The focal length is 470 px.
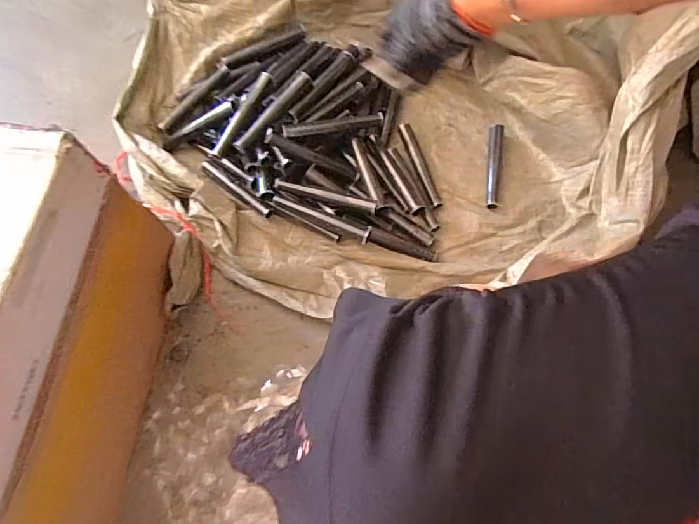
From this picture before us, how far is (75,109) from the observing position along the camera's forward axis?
797 mm

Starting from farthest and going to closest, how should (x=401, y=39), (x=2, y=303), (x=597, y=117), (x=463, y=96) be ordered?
(x=463, y=96) > (x=597, y=117) > (x=401, y=39) > (x=2, y=303)

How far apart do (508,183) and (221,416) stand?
53.6cm

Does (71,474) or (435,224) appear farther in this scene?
(435,224)

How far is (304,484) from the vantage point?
0.611 feet

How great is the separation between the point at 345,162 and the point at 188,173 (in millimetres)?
232

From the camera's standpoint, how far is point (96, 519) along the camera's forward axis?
530mm

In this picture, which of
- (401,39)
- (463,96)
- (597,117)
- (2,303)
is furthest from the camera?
(463,96)

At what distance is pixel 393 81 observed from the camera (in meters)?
0.544

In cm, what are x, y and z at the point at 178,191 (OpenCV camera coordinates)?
(-25.1, -10.4, 68.5)

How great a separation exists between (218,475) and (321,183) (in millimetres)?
411

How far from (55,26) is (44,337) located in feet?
2.416

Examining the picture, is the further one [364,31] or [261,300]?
[364,31]

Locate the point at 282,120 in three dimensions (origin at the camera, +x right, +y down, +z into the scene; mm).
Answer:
(-99, -209, 689)

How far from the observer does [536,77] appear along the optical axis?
69.4cm

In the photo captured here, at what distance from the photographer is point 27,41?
86.7 cm

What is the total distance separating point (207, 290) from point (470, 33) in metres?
0.468

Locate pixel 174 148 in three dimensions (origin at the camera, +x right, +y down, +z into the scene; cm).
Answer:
(-28.4, -18.5, 76.2)

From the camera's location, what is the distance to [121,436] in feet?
1.872

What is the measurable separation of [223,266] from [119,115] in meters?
0.295

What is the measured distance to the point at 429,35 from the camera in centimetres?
46.9

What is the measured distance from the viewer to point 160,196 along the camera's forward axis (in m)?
0.691

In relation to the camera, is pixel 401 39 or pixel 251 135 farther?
pixel 251 135
